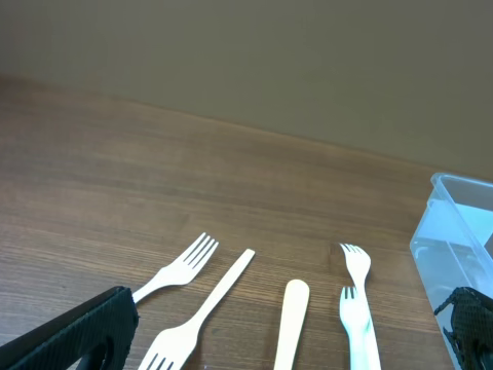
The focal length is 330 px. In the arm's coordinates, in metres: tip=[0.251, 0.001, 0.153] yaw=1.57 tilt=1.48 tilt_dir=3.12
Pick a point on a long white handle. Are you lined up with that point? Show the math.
Long white handle: at (231, 275)
Going straight down, the gripper lands: below the picture
Error right in the picture ≈ -0.022 m
Error up in the picture ≈ 0.158 m
Picture right, in the arm's axes = (cos(yaw), sin(yaw)) = (cos(1.57), sin(1.57)) = (0.001, 1.000)
Picture up, in the arm's axes = (-sin(yaw), cos(yaw)) = (-1.000, 0.001)
Move = error right × picture right + error up × picture up = -0.022 × (0.001, 1.000) + 0.158 × (-1.000, 0.001) = (-0.158, -0.022) m
New position = tip + move = (0.251, 0.001) + (-0.158, -0.022) = (0.093, -0.021) m
Distance to move = √((-0.158)² + (-0.022)²) = 0.160 m
Lined up (within 0.02 m)? 0.160 ≥ 0.02, so no
